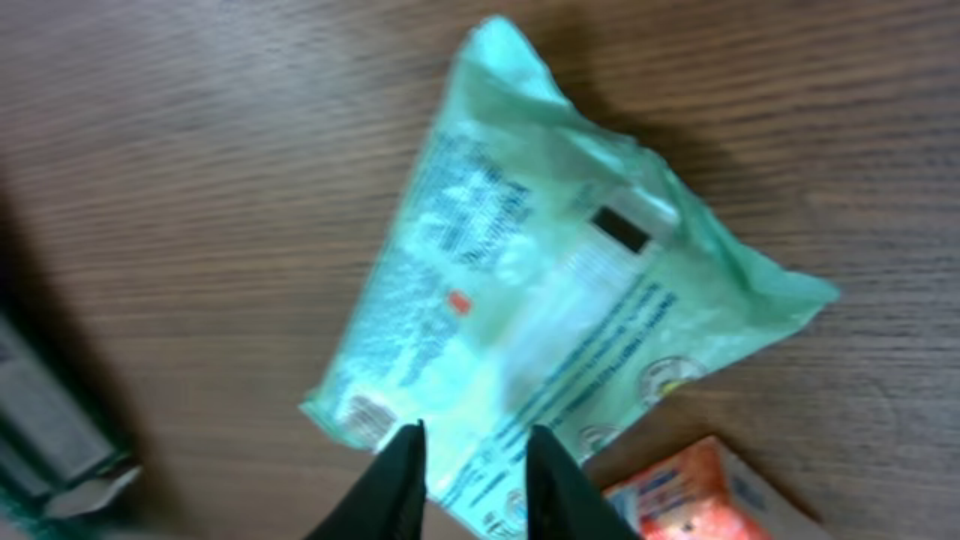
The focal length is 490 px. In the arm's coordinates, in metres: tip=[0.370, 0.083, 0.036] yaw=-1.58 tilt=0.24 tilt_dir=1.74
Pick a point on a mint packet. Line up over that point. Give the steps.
Mint packet: at (567, 291)
Going straight down, the gripper lands at: (491, 392)
Error right in the picture ≈ 0.015 m
Error up in the picture ≈ 0.029 m
Picture right, in the arm's axes = (cos(yaw), sin(yaw)) = (cos(-1.58), sin(-1.58)) = (-0.009, -1.000)
Picture up, in the arm's axes = (-sin(yaw), cos(yaw)) = (1.000, -0.009)
Move = error right * picture right + error up * picture up = 0.015 * (-0.009, -1.000) + 0.029 * (1.000, -0.009) = (0.029, -0.015) m
New position = tip + move = (0.370, 0.083) + (0.029, -0.015) = (0.399, 0.068) m
Length of the move = sqrt(0.029^2 + (-0.015)^2) = 0.033 m
Lined up to begin with (within 0.02 m)? 0.033 >= 0.02, so no
